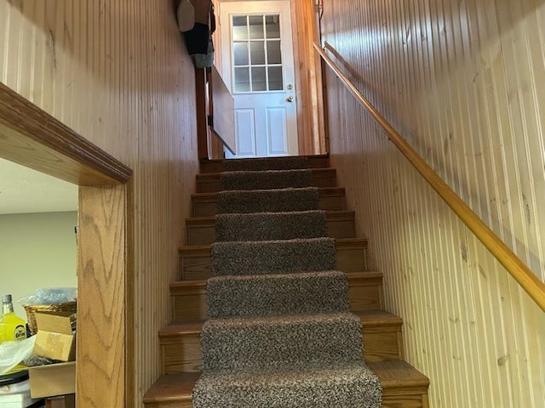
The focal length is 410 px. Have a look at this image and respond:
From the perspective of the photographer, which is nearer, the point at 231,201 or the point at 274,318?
the point at 274,318

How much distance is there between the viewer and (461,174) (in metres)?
1.22

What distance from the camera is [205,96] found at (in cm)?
340

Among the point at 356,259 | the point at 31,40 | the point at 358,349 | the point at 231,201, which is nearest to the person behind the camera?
the point at 31,40

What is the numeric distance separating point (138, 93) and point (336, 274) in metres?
1.22

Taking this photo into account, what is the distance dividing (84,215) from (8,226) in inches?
84.0

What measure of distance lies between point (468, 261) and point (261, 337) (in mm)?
878

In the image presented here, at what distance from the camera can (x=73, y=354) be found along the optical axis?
1771mm

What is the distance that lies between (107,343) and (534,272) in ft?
4.02

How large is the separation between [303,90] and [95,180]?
3749 mm

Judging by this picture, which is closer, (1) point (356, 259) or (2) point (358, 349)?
(2) point (358, 349)

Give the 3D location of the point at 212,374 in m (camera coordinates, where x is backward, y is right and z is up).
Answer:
(-1.65, -0.24, -0.69)

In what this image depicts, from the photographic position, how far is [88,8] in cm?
119

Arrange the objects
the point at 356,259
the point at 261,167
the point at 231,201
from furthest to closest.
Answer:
1. the point at 261,167
2. the point at 231,201
3. the point at 356,259

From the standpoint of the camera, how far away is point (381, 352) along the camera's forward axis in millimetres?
1754

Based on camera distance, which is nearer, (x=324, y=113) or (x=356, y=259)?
(x=356, y=259)

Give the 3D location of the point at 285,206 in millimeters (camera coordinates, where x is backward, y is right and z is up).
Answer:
(-2721, 88, -20)

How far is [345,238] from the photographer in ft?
8.15

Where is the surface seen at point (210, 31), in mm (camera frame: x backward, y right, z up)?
(-3164, -477, 1333)

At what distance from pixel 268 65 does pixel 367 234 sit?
3227 millimetres

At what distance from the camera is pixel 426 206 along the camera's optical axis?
1.48 metres

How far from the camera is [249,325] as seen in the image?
1.72 m

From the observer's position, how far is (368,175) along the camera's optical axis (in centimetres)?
221
